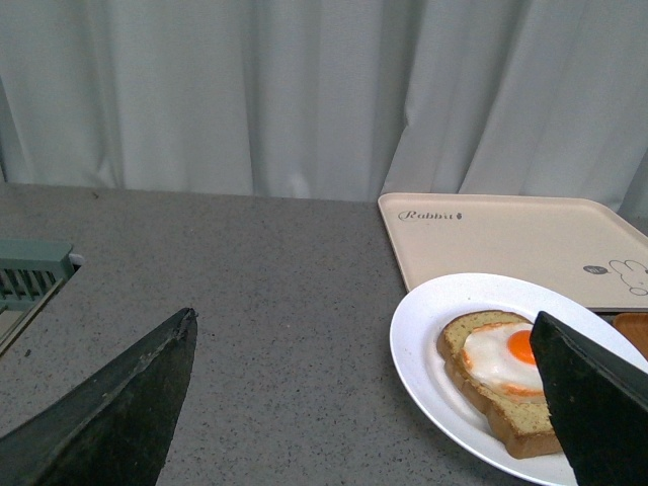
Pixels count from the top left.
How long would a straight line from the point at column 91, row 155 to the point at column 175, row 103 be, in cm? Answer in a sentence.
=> Measured in 3D, the distance from the point at column 91, row 155 to the point at column 175, row 103 is 17.2 cm.
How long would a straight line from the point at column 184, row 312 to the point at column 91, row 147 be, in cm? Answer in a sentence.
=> Measured in 3D, the distance from the point at column 184, row 312 to the point at column 91, row 147 is 64.3 cm.
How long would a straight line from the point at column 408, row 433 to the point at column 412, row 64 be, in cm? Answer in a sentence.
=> Measured in 3D, the distance from the point at column 408, row 433 to the point at column 412, row 64 is 44.4 cm.
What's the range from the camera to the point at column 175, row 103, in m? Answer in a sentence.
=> The range from the camera to the point at column 175, row 103 is 0.573 m.
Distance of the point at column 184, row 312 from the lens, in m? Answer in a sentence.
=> Seen from the camera, the point at column 184, row 312 lies at a depth of 0.094 m.
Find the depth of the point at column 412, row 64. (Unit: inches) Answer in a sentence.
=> Seen from the camera, the point at column 412, row 64 lies at a depth of 20.8 in.
